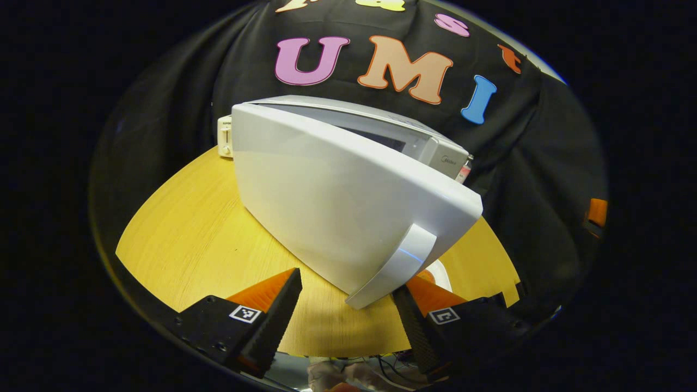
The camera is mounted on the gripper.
<question>Say the depth of pixel (231, 236). Measure in inches. Tell me briefly.</question>
<answer>10.2 in, roughly.</answer>
<question>In three-dimensional space, how far apart are pixel (398, 141) and pixel (231, 236)? Measure in inches. Tell me briefly.</question>
<answer>approx 13.4 in</answer>
<question>Which is nearer to us in this shot, pixel (442, 122) or pixel (252, 153)? Tell me briefly.</question>
<answer>Pixel (252, 153), I think.</answer>
<question>How far is pixel (220, 222) from me, looking through this camera? Measure in inches. Tell me briefly.</question>
<answer>Roughly 10.8 in.</answer>
<question>i need the depth for pixel (398, 141)
Measure in inches. Answer in a sentence.</question>
<answer>It's roughly 9.7 in from the lens.</answer>
